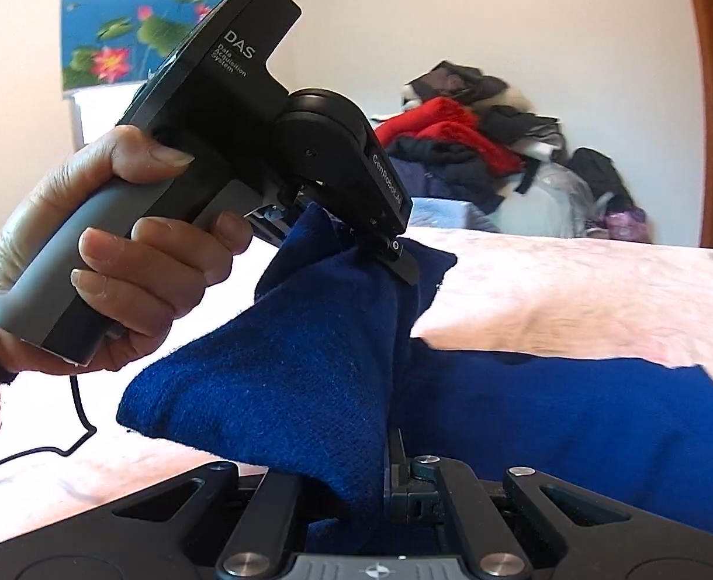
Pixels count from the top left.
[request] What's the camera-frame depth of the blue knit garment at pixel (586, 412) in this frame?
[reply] 22.5 cm
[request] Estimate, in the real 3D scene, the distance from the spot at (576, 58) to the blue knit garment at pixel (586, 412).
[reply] 232.9 cm
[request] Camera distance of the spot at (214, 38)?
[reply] 12.5 cm
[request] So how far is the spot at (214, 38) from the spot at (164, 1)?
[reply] 279.9 cm
